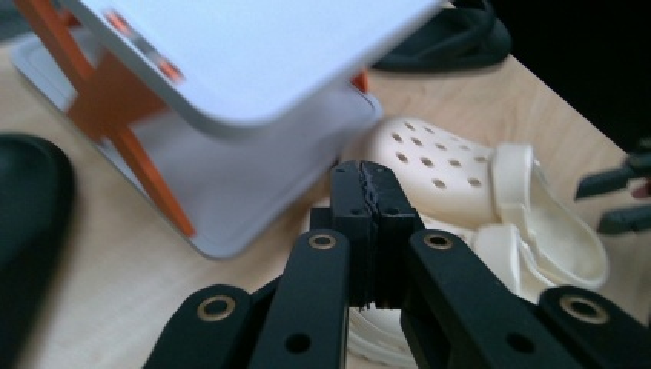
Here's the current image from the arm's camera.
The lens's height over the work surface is 0.263 m.
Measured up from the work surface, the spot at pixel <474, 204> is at 0.071 m.
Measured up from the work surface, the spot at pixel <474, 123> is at 0.000 m.
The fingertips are 0.172 m off the work surface.
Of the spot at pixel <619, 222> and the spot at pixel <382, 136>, the spot at pixel <619, 222> is higher.
